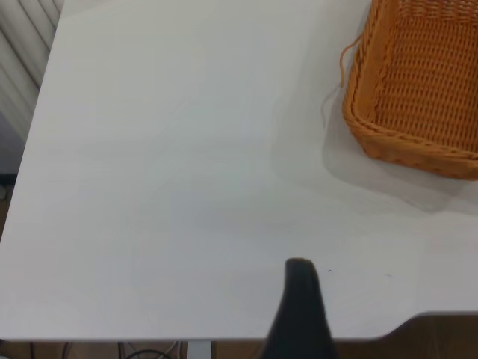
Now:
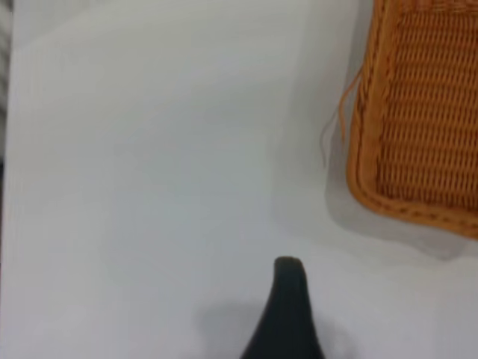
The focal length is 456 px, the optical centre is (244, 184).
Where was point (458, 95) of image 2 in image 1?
[447, 80]
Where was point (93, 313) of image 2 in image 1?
[97, 229]
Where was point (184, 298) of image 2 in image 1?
[183, 224]
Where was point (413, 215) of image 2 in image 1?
[399, 137]
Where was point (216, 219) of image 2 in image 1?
[222, 162]
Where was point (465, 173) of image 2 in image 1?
[451, 139]
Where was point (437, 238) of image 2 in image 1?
[423, 194]
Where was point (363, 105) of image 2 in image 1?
[361, 59]
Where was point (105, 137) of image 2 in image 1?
[132, 91]
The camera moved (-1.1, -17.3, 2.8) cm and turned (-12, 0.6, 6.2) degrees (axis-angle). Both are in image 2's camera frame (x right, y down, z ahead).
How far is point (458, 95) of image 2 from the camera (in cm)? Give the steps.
In image 1: (447, 80)
Lens distortion: small
Without the rotation = (447, 80) rotated by (12, -0.6, -6.2) degrees = (438, -50)
Parallax in y = -50 - 95 = -145 px
Pixels from centre = -50 - 184 = -234 px
Depth = (focal length × move down - pixels from centre × move ahead) / parallax = (456 × (-17.3) - (-234) × 2.8) / (-145) = (-7888.8 - (-655.2)) / (-145) = -7233.6 / (-145) = 49.9 cm
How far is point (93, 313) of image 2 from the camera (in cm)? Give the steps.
In image 1: (97, 229)
Lens distortion: small
Without the rotation = (97, 229) rotated by (12, -0.6, -6.2) degrees = (93, 149)
Parallax in y = 149 - 313 = -164 px
Pixels from centre = 149 - 184 = -35 px
Depth = (focal length × move down - pixels from centre × move ahead) / parallax = (456 × (-17.3) - (-35) × 2.8) / (-164) = (-7888.8 - (-98)) / (-164) = -7790.8 / (-164) = 47.5 cm
